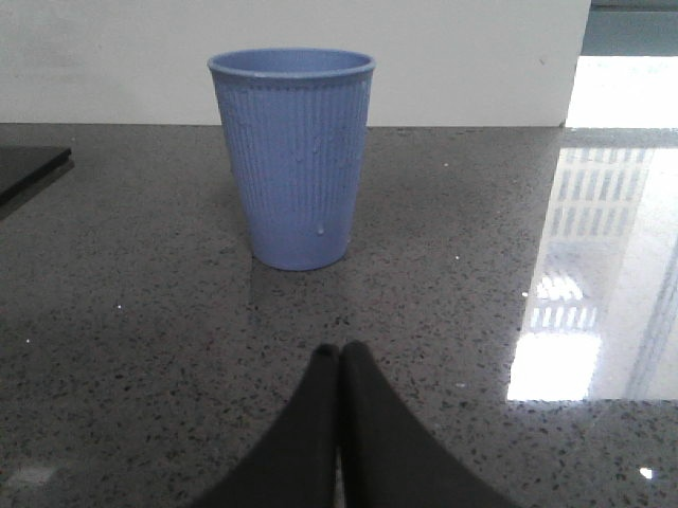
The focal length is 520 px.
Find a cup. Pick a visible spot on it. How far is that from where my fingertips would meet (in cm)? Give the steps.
Where the fingertips would meet: at (346, 383), depth ≈ 11.7 cm
Cup: at (291, 159), depth ≈ 23.1 cm
Ahead = object depth − fingertip depth = 23.1 − 11.7 = 11.4 cm
Right of the fingertips ≈ -2.3 cm
Down from the fingertips ≈ -6.9 cm
Straight-line distance = √(ahead² + right² + down²) = √(11.4² + (-2.3)² + (-6.9)²) = 13.5 cm
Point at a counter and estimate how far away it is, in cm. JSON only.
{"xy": [128, 319], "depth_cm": 24.6}
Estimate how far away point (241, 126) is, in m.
0.233
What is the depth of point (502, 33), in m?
0.497
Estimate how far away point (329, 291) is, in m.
0.267
